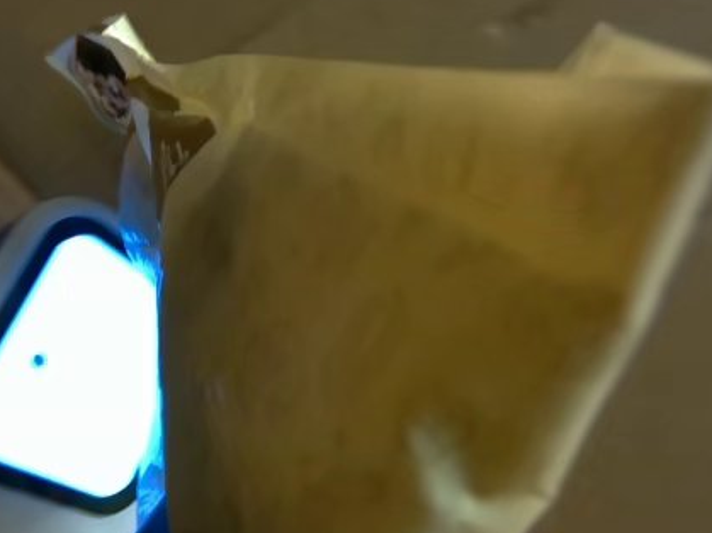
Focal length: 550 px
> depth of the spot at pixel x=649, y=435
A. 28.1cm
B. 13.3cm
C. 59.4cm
A
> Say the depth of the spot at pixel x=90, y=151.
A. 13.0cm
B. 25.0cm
B
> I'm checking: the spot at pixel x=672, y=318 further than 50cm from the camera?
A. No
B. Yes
A
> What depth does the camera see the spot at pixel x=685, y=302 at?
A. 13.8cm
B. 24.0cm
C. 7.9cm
B
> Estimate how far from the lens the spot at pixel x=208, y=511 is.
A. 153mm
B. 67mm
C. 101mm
B
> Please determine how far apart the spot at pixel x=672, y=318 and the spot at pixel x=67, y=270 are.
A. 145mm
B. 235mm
B
